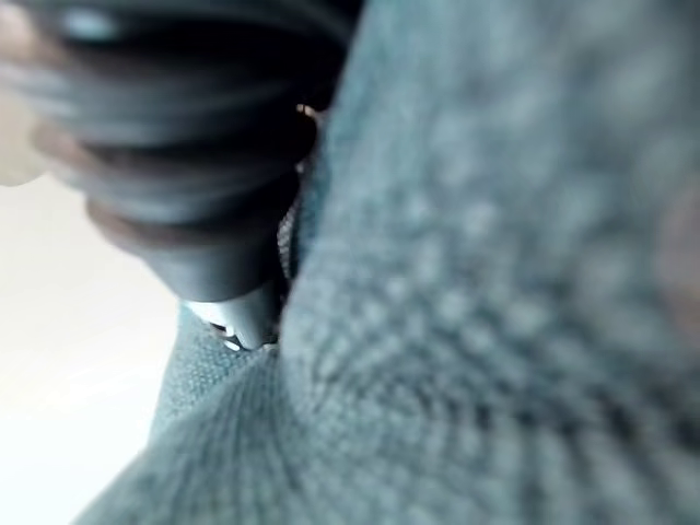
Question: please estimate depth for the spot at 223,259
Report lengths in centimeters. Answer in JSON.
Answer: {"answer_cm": 7.3}

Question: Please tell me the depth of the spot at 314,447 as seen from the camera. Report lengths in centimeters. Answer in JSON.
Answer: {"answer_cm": 6.0}

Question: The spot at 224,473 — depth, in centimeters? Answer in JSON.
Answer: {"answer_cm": 5.9}

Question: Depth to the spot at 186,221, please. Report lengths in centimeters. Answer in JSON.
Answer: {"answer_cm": 6.5}

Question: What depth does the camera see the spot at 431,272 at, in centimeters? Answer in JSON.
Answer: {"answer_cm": 5.6}

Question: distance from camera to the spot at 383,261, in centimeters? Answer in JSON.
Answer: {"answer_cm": 6.0}

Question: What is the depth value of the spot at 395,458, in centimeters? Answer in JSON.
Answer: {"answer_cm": 5.4}

